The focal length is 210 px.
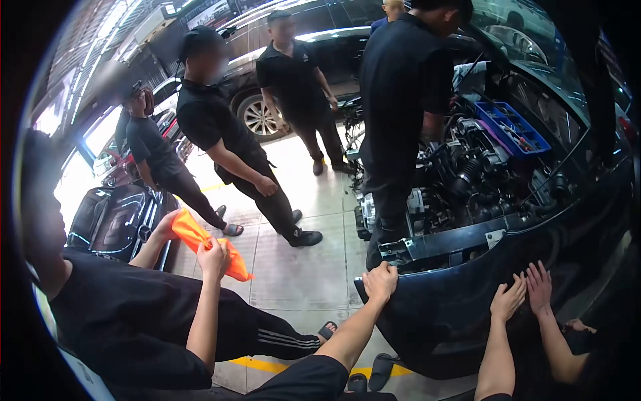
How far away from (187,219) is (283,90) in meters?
1.180

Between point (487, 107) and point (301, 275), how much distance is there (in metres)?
1.757

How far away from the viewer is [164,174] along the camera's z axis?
113.8 centimetres

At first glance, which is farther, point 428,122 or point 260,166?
point 260,166

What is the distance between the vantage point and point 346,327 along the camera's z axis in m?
0.340

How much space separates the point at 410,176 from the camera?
788 millimetres

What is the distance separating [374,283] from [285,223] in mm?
1034

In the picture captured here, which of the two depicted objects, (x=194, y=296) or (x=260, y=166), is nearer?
(x=194, y=296)

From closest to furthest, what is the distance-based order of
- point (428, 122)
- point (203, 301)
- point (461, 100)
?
1. point (203, 301)
2. point (428, 122)
3. point (461, 100)

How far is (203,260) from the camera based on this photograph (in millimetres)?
434

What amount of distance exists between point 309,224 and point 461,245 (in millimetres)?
1318

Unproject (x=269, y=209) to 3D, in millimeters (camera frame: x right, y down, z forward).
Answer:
(-416, 95, 1284)

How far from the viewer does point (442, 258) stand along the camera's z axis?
0.573 metres

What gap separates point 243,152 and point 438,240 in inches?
35.87

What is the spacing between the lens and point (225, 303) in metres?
0.518

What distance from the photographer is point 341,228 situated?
1679 mm

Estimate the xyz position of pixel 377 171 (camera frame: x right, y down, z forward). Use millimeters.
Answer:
(167, -86, 752)

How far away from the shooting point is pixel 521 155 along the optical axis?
675mm

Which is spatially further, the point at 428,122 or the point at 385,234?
the point at 385,234

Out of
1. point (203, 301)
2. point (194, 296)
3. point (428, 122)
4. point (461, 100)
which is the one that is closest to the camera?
point (203, 301)

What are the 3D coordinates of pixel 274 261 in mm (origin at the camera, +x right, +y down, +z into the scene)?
(-482, 546, 1575)

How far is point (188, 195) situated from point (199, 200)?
129 mm

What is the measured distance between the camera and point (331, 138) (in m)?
1.729
